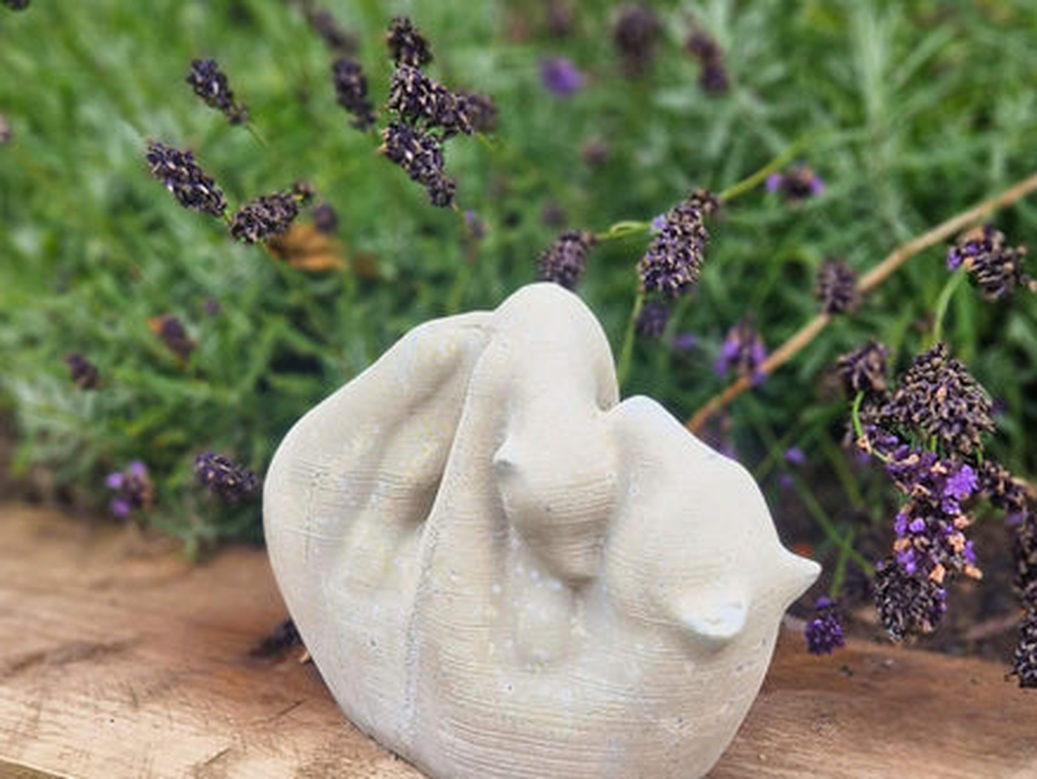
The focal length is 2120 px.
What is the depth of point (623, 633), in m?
0.48
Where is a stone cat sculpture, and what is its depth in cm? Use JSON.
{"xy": [529, 564], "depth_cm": 49.7}
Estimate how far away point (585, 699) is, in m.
0.49
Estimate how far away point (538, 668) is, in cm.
49.3
